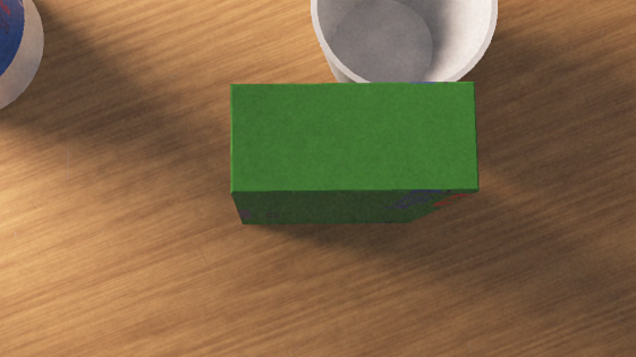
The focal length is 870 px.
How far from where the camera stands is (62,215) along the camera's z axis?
1.555ft

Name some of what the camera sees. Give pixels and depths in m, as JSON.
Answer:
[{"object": "box", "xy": [350, 151], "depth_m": 0.322}, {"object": "cup", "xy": [403, 2], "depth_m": 0.495}]

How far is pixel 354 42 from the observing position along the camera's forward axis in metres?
0.492

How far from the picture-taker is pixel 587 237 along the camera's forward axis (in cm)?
49.0

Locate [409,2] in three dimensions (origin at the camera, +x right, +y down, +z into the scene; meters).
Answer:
(0.051, -0.098, 0.492)

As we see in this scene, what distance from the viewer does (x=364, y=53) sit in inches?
19.34

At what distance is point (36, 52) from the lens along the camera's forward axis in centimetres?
47.4

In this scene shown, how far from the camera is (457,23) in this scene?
18.09 inches

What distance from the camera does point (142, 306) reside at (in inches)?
18.53

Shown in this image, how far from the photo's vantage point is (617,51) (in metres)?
0.504
